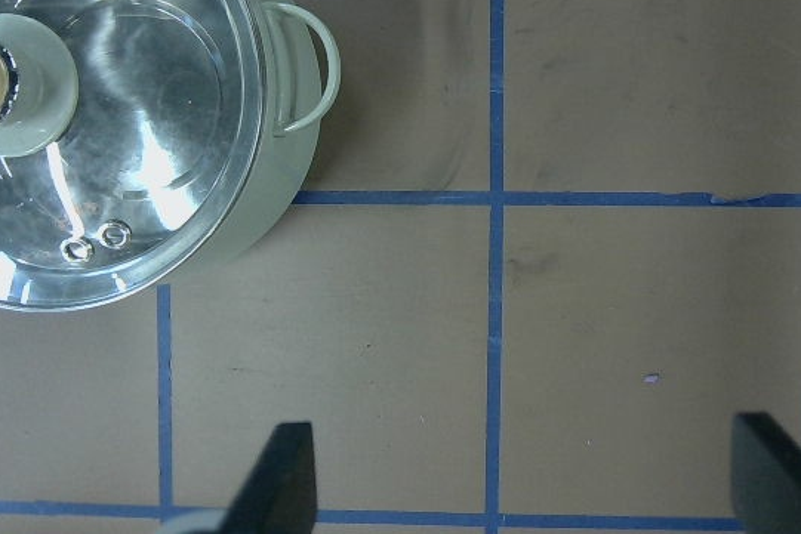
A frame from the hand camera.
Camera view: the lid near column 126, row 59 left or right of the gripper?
Should be left.
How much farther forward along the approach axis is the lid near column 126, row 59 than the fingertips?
Something like 0.250 metres.
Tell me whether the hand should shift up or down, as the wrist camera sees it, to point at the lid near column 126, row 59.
Go up.
